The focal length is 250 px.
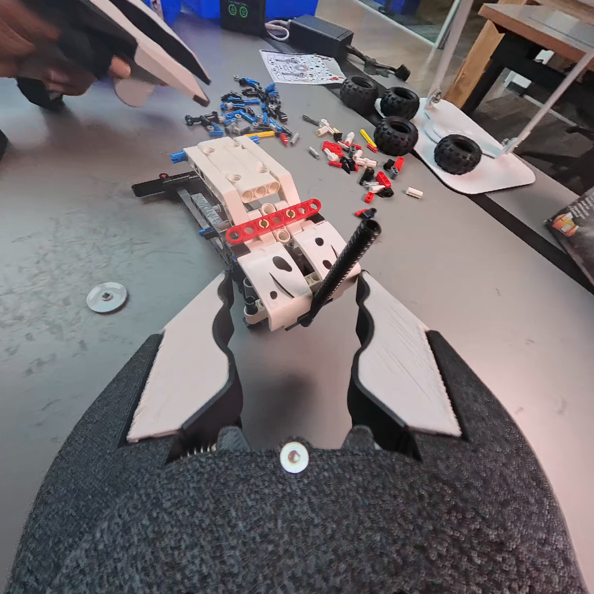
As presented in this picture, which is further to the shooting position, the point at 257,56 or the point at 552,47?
the point at 552,47

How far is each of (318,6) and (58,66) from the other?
437.9cm

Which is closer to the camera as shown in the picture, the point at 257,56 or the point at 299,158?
the point at 299,158

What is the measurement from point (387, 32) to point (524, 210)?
4.14 m

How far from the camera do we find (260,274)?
0.12 meters

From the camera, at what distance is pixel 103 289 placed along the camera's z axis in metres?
0.17

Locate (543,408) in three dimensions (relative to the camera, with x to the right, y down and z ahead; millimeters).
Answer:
(183, 83, 185)

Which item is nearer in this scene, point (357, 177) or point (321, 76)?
point (357, 177)

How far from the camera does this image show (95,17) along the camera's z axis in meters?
0.18

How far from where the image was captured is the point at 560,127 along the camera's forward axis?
7.754 ft

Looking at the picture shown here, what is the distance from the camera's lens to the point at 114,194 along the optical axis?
0.22 m

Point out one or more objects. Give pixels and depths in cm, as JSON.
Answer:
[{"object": "part-built model", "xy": [257, 180], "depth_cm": 13.0}, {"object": "black ribbed hose", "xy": [345, 263], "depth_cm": 9.4}, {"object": "red beam", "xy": [273, 221], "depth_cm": 12.5}, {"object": "box", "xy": [575, 218], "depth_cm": 26.9}]

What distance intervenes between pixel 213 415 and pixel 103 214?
8.75 inches

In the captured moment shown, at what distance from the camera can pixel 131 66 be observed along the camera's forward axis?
218mm

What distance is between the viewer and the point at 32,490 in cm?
12.1

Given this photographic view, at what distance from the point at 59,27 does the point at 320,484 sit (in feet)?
1.09

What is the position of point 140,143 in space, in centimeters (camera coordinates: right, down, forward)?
(-16.3, -16.0, 25.9)

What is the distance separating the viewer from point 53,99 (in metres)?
0.25
